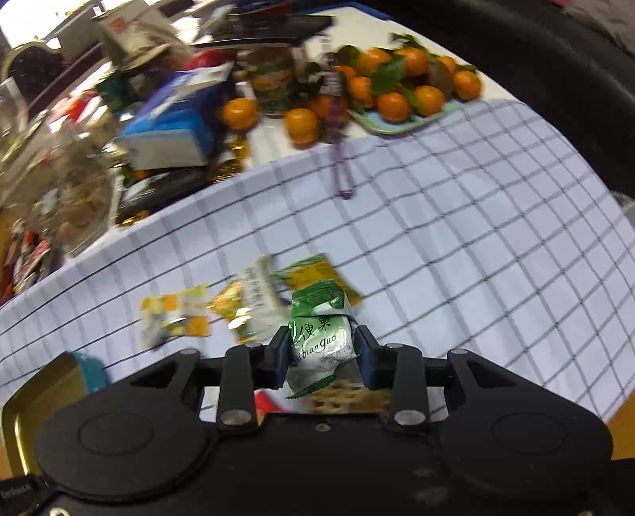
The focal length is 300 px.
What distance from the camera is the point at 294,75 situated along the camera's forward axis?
1.018 ft

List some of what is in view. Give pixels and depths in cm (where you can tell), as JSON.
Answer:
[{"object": "gold tray", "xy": [36, 401]}, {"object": "purple bead string", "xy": [343, 171]}, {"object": "checked cloth", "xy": [457, 238], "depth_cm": 24.6}]

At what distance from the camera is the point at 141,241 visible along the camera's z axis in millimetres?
262

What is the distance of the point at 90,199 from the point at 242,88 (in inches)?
10.62

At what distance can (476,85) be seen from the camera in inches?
11.78

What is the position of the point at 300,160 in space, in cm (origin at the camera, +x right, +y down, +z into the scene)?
(-2.5, -10.1, 28.7)

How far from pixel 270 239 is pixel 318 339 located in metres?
0.16

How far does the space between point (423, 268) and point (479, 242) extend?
6.1 centimetres

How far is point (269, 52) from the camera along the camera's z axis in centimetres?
28.6

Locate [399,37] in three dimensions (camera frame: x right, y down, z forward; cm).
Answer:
(9.1, -27.4, 27.9)

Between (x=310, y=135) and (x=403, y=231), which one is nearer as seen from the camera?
(x=403, y=231)

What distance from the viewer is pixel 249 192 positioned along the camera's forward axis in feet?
0.92

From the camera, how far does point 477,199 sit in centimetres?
26.1

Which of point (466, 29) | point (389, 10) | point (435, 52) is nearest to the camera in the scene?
point (435, 52)

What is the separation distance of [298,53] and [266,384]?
0.37 meters

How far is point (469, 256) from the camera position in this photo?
0.24 meters

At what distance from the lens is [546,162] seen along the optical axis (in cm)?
27.0

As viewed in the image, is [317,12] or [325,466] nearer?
[325,466]
